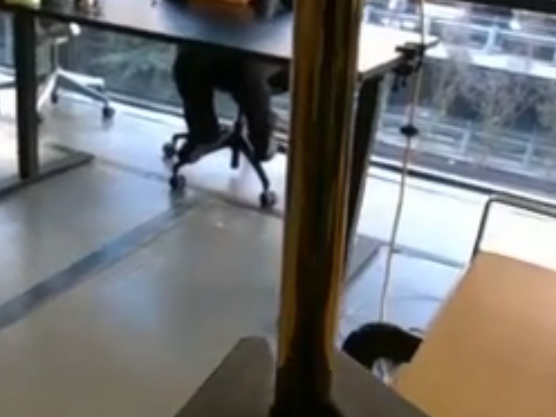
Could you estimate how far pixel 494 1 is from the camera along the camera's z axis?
3.148 m

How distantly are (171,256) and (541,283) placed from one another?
214.8cm

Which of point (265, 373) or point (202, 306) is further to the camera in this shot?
point (202, 306)

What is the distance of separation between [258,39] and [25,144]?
1.224 m

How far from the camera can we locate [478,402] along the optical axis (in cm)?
28.7

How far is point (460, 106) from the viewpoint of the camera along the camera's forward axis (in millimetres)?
3314

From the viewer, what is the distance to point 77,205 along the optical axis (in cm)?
275.0

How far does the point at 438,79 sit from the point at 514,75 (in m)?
0.315

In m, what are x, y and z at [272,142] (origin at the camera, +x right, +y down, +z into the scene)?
(-0.032, -0.277, 3.106)

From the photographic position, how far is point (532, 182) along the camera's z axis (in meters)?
3.300

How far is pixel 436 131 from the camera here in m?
3.382

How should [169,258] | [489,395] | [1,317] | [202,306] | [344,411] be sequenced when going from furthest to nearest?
[169,258], [202,306], [1,317], [489,395], [344,411]

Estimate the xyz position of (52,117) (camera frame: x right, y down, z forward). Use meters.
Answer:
(-1.152, -0.461, 3.631)

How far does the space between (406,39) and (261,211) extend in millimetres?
945

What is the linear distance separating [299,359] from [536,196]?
3.401 m

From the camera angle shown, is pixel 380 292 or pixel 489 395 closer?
pixel 489 395

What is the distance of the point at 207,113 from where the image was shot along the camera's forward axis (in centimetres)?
302.5

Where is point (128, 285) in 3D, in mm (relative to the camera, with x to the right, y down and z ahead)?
(-476, 246, 2263)

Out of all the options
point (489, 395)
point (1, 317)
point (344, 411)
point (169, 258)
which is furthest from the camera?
point (169, 258)

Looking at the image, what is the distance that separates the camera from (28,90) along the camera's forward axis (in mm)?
2690

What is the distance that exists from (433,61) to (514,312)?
10.108 ft

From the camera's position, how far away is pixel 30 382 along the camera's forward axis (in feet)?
5.765

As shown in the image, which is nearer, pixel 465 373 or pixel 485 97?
pixel 465 373
